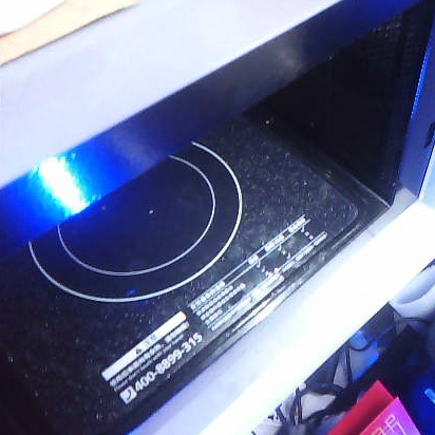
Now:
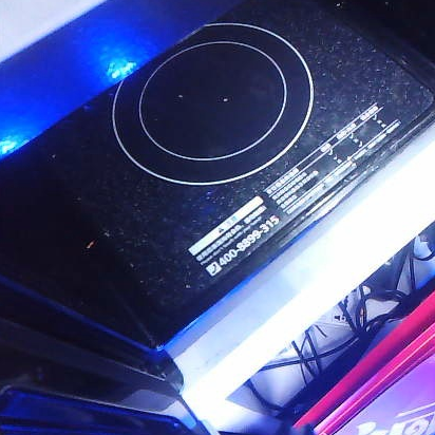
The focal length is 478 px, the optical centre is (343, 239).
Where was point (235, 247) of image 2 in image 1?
[154, 369]
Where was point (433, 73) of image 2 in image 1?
[357, 188]
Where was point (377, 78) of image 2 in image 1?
[305, 192]
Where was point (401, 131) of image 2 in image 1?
[328, 243]
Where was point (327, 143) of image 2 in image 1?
[255, 255]
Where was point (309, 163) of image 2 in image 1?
[236, 275]
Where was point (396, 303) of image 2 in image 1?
[333, 397]
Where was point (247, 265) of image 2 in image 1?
[165, 389]
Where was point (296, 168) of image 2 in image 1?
[222, 281]
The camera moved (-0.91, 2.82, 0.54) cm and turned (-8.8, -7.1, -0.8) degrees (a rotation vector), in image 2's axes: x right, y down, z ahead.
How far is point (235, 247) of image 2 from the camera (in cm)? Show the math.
In image 1: (154, 369)
Lens distortion: small
With the camera's turn undone = (154, 369) rotated by (8.8, 7.1, 0.8) degrees = (223, 287)
Disparity in y = 287 − 247 = 40 px
Pixels from centre = 287 − 239 = 48 px
Depth = (focal length × move down − pixels from centre × move ahead) / disparity = (478 × 2.82 − 48 × 0.54) / 40 = (1347.96 − 25.92) / 40 = 1322.04 / 40 = 33.1 cm
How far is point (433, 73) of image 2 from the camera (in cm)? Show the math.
In image 1: (357, 188)
Lens distortion: small
With the camera's turn undone = (357, 188) rotated by (8.8, 7.1, 0.8) degrees = (419, 111)
Disparity in y = 111 − 73 = 38 px
Pixels from centre = 111 − 239 = -128 px
Depth = (focal length × move down − pixels from centre × move ahead) / disparity = (478 × 2.82 − (-128) × 0.54) / 38 = (1347.96 − (-69.12)) / 38 = 1417.08 / 38 = 37.3 cm
